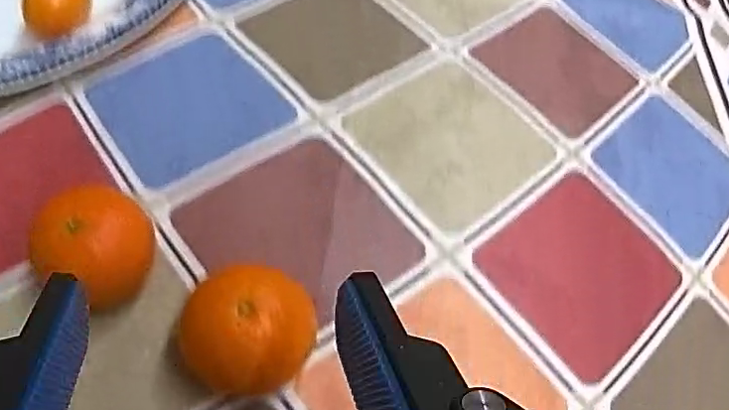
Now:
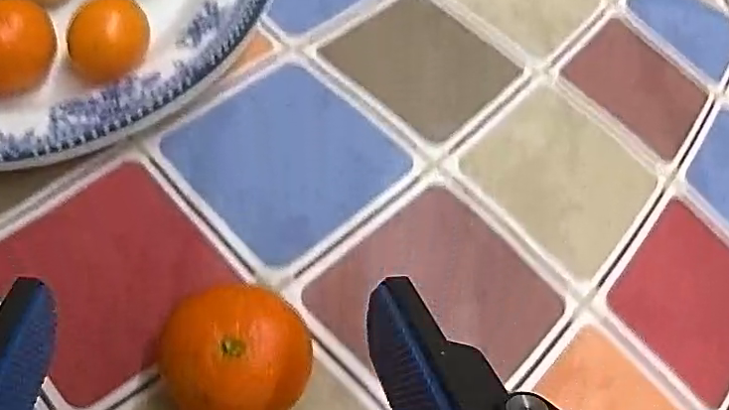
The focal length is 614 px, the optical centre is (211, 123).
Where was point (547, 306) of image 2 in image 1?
[406, 252]
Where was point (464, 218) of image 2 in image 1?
[336, 167]
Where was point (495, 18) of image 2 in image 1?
[413, 2]
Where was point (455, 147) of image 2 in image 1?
[343, 107]
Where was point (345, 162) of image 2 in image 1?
[236, 112]
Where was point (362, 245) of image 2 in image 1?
[233, 180]
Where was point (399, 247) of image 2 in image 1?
[267, 185]
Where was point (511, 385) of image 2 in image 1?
hidden
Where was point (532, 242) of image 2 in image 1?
[401, 194]
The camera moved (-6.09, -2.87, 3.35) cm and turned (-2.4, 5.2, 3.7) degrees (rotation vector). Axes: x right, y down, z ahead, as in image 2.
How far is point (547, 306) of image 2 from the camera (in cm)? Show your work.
Same point in image 1: (406, 252)
Lens distortion: too large to triangulate
Estimated depth: about 17.6 cm
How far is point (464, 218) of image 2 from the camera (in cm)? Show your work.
Same point in image 1: (336, 167)
Lens distortion: too large to triangulate
Estimated depth: about 19.8 cm
